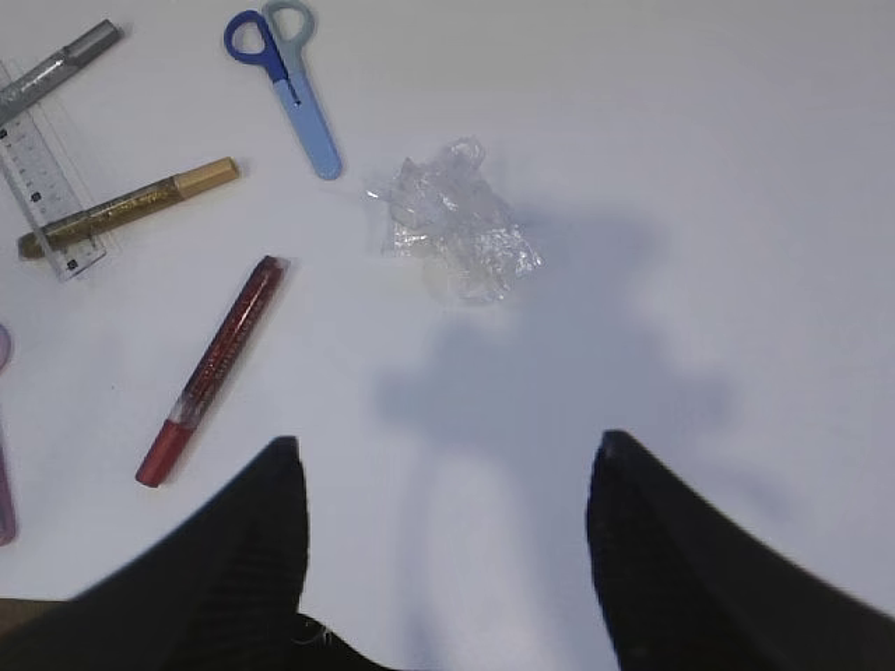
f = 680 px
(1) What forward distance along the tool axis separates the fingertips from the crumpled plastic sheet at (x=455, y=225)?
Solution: Something like 249 mm.
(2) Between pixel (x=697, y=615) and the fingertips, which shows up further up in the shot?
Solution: The fingertips are further up in the shot.
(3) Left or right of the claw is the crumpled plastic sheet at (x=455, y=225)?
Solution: My answer: right.
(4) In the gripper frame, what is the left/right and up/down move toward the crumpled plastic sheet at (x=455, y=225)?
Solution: Move the gripper 11 mm to the right and 37 mm down.
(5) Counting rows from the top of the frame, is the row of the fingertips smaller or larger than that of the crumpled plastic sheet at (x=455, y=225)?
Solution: The row number is larger for the fingertips.
